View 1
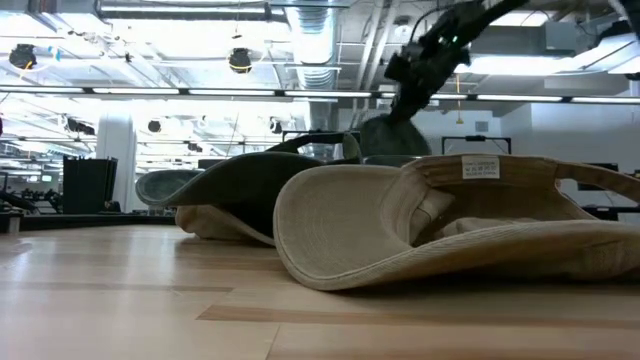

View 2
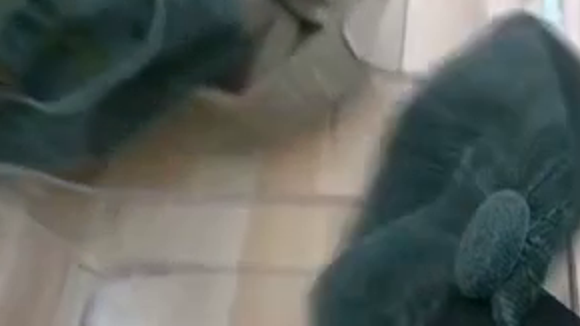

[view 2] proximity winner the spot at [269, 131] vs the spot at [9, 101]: spot at [9, 101]
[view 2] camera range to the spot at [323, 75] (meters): 0.354
